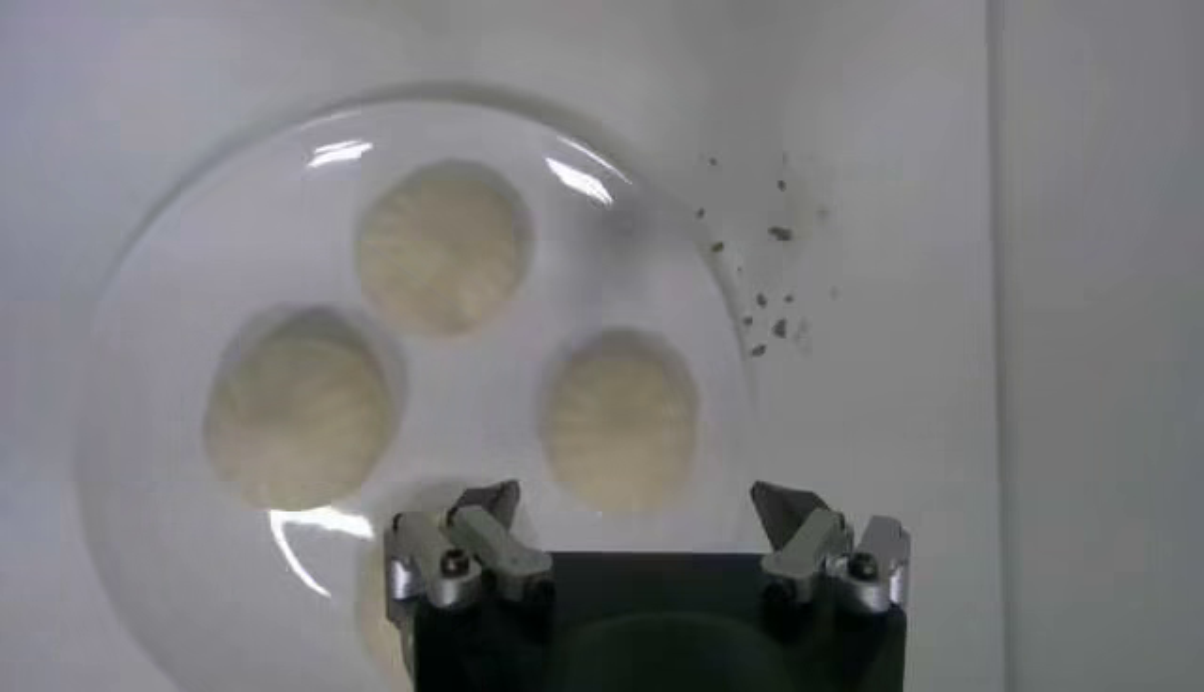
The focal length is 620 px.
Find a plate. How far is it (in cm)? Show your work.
Position in the image: (236, 580)
Endpoints: (81, 511), (703, 258)
Size in pixels = √((703 − 81)² + (511 − 258)²) = 671 px
Physical size ≈ 31.2 cm
Distance = focal length × physical size / size in pixels = 620 × 31.2 / 671 = 28.8 cm
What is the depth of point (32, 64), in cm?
28.6
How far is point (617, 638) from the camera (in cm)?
13.2
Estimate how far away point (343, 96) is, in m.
0.31
